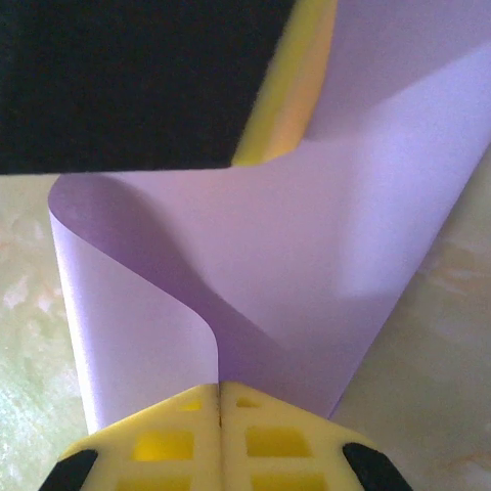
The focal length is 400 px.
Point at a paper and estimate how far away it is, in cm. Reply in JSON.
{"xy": [260, 276], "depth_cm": 9.8}
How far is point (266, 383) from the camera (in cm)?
9.7
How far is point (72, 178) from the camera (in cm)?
12.4
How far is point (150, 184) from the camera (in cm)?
11.2
